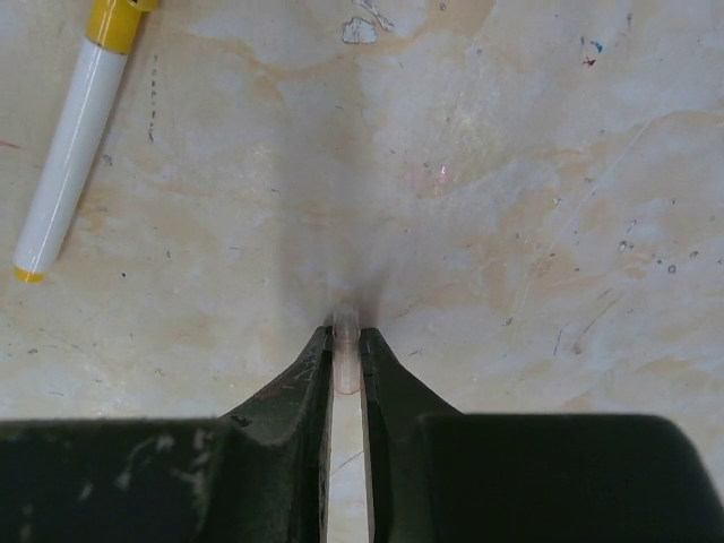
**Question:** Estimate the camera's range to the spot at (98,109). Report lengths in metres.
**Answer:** The spot at (98,109) sits 0.105 m from the camera.

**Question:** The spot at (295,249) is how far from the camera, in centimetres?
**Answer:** Looking through the camera, the spot at (295,249) is about 13.4 cm away.

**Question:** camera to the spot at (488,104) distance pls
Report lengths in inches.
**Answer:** From where the picture was taken, the spot at (488,104) is about 4.5 in away.

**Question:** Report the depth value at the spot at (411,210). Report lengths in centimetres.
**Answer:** The range from the camera to the spot at (411,210) is 12.9 cm.

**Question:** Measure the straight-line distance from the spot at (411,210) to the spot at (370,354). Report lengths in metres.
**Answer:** The vector from the spot at (411,210) to the spot at (370,354) has a length of 0.043 m.

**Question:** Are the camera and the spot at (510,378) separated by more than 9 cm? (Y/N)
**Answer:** Y.

